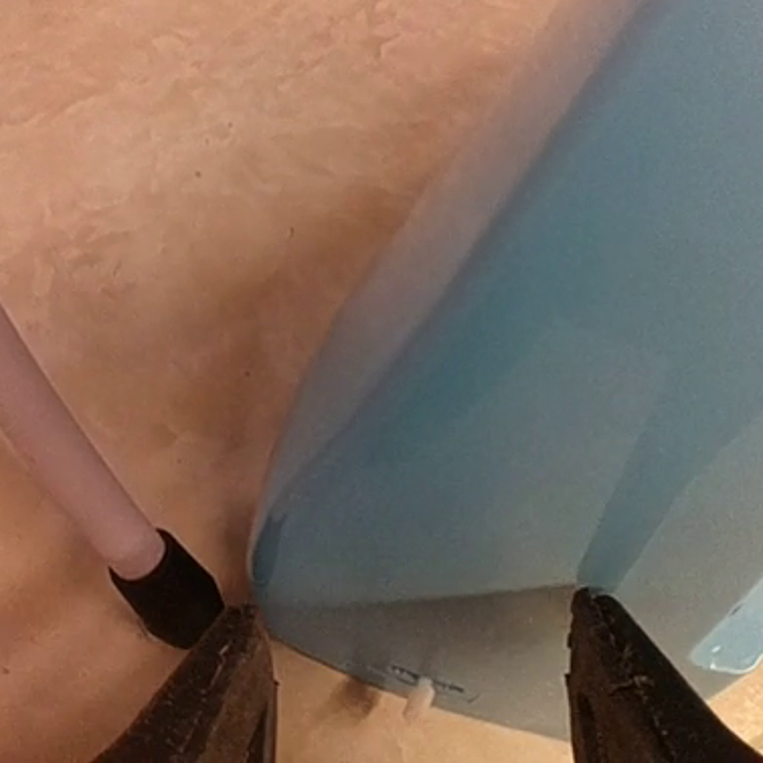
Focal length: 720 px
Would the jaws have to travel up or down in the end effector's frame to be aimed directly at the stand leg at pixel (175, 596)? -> Down.
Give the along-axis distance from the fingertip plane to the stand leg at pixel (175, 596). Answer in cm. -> 3.1 centimeters.
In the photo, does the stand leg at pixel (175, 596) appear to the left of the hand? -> Yes.
